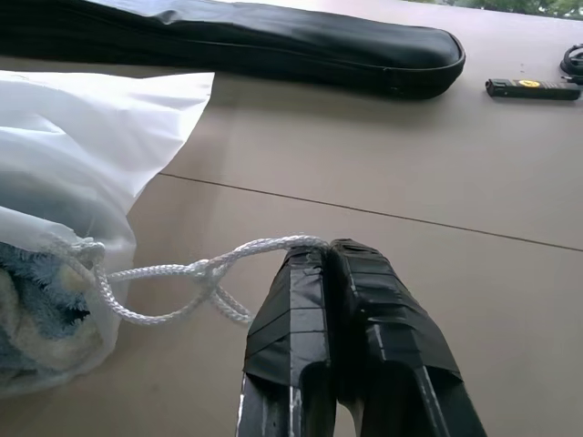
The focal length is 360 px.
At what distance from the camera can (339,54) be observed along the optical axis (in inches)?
11.72

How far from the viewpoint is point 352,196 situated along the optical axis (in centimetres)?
22.9

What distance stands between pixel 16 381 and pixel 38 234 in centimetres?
8.0

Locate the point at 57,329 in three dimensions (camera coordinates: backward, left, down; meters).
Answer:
(-0.135, 0.088, 0.042)

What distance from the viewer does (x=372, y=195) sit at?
0.23 m

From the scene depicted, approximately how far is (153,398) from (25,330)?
0.05 meters

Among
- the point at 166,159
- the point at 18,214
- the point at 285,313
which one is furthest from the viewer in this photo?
the point at 166,159

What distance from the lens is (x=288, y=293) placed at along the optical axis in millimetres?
69

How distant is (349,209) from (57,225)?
0.15 meters

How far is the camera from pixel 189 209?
0.725ft

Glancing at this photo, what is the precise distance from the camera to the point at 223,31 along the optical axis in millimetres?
295

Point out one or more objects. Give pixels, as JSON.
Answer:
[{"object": "white cord", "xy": [197, 270]}, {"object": "drawstring bag", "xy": [86, 137]}]

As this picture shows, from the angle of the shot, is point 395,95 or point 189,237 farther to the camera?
point 395,95

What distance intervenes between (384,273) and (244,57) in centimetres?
28.7

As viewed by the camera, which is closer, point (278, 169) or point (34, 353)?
point (34, 353)

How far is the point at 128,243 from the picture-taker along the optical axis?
0.463 ft

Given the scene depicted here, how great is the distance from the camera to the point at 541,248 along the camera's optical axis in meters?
0.20

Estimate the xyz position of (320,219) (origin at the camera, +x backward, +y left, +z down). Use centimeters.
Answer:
(-21.7, -2.0, 0.0)
